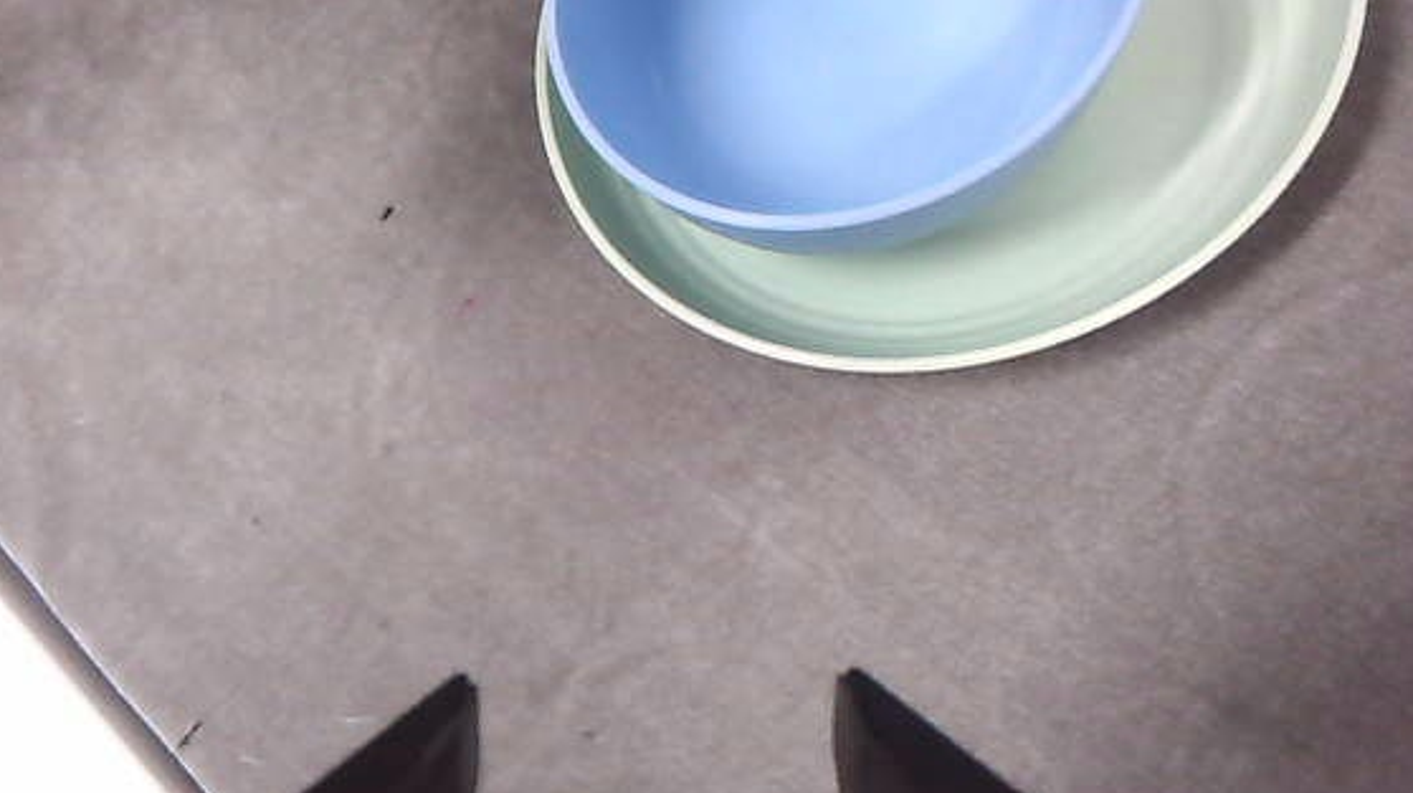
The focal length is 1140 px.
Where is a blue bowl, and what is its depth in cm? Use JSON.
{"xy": [819, 36], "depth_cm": 30.9}
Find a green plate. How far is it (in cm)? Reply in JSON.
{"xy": [1224, 87], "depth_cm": 27.8}
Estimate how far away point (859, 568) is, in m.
0.273
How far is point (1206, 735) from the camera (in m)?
0.240
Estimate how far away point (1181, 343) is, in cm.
26.5
